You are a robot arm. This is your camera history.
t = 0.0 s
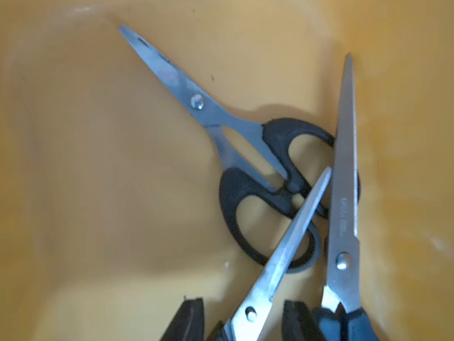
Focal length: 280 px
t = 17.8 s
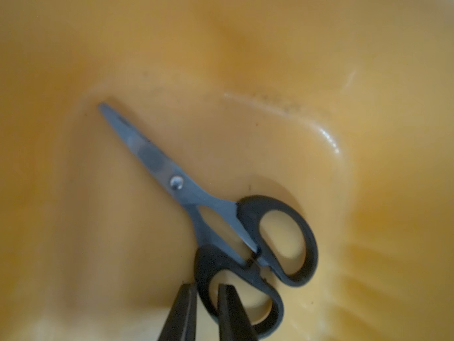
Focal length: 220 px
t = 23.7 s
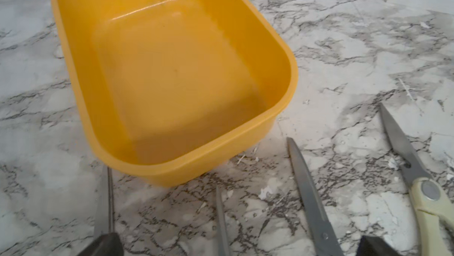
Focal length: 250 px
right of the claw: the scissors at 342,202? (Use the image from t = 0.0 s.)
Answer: Yes
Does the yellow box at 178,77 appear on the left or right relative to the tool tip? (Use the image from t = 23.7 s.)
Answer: left
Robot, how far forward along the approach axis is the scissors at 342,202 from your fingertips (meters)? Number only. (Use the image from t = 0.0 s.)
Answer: 0.034
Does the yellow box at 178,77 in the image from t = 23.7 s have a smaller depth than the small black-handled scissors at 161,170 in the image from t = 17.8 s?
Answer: No
